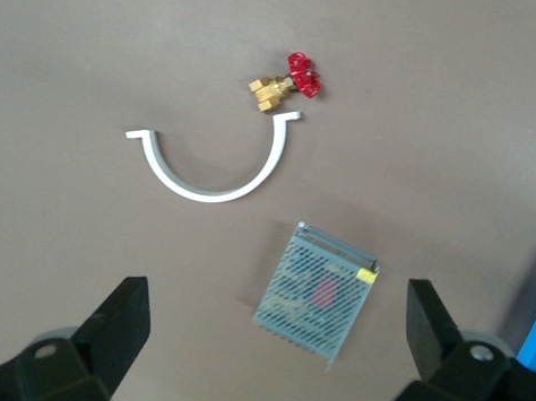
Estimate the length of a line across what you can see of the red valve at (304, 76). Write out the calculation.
Physical size ≈ 4.8 cm
Edges: (293, 53), (314, 95)
Size in the image = sqrt((314 - 293)^2 + (95 - 53)^2) = 47 px
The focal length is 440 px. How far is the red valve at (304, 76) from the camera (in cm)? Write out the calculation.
Distance from the camera = focal length * physical size / size in the image = 440 * 4.8 / 47 = 44.9 cm
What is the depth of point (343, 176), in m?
0.50
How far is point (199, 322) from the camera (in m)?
0.53
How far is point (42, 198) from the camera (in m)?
0.54
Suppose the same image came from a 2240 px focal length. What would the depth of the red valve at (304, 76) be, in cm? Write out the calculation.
Distance from the camera = focal length * physical size / size in the image = 2240 * 4.8 / 47 = 228.8 cm
